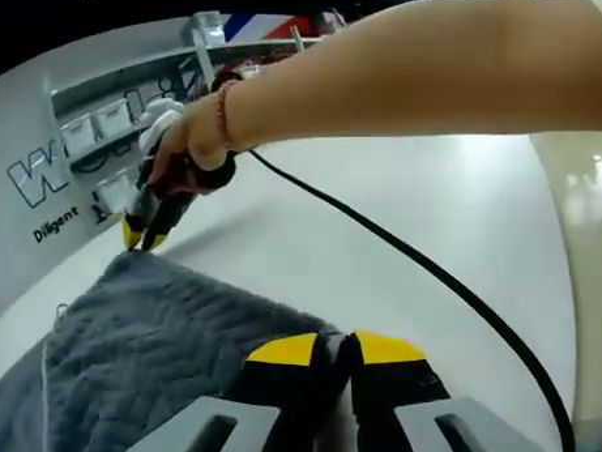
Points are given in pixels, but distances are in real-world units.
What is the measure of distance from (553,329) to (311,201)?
0.273 meters

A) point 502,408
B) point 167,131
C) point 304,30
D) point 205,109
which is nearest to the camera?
point 502,408

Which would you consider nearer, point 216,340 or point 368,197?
point 216,340

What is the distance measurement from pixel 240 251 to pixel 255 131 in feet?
0.393

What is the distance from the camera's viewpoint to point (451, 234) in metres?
0.167

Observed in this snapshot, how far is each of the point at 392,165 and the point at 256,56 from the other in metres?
3.656

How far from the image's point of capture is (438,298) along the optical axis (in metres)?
0.126

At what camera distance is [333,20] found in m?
3.952

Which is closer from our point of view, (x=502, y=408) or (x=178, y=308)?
(x=502, y=408)

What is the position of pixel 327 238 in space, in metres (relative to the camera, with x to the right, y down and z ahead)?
(0.021, 0.010, 0.228)

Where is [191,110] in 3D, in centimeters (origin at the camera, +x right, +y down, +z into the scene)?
(-11.1, -11.1, 24.1)

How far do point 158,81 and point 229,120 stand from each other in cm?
306.5

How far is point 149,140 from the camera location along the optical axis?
0.277 meters

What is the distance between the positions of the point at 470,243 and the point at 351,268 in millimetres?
80

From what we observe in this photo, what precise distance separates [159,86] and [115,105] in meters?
1.003

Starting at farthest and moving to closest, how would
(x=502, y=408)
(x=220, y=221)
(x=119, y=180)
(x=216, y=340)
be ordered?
1. (x=119, y=180)
2. (x=220, y=221)
3. (x=216, y=340)
4. (x=502, y=408)

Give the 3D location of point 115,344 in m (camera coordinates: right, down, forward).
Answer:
(-0.132, 0.083, 0.149)

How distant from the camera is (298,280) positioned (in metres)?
0.190

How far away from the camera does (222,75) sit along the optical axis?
147.5 cm

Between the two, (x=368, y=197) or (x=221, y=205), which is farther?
(x=221, y=205)

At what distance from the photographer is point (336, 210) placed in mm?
273

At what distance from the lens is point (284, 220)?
0.301 meters

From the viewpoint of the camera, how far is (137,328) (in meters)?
0.164
